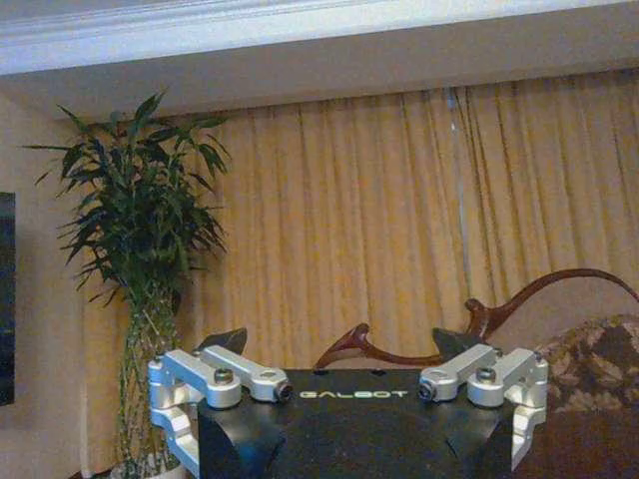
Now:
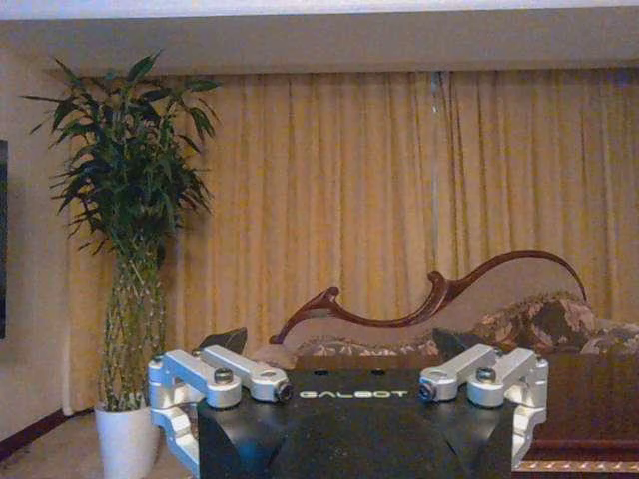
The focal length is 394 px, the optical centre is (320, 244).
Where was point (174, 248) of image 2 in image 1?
[190, 292]
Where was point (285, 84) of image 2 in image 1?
[295, 113]
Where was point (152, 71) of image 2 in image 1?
[158, 111]
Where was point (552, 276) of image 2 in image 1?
[608, 297]
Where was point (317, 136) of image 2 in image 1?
[331, 164]
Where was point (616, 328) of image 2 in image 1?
out of view
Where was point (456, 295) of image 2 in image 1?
[499, 324]
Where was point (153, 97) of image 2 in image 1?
[160, 137]
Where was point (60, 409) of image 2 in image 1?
[78, 472]
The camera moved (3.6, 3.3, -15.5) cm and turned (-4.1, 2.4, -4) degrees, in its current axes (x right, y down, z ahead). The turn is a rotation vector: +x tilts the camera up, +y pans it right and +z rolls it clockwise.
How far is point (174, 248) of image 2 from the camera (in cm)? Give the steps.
Match in image 1: (190, 292)
Lens distortion: small
With the camera's turn undone = (190, 292) rotated by (4.1, -2.4, 4) degrees = (170, 254)
Parallax in y = 254 - 248 = 6 px, too small to triangulate
Depth by eye: about 263.5 cm
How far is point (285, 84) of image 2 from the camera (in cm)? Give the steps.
Match in image 1: (295, 113)
Lens distortion: small
With the camera's turn undone = (295, 113) rotated by (4.1, -2.4, 4) degrees = (288, 78)
Parallax in y = 78 - 84 = -6 px, too small to triangulate
Depth by eye: about 268.3 cm
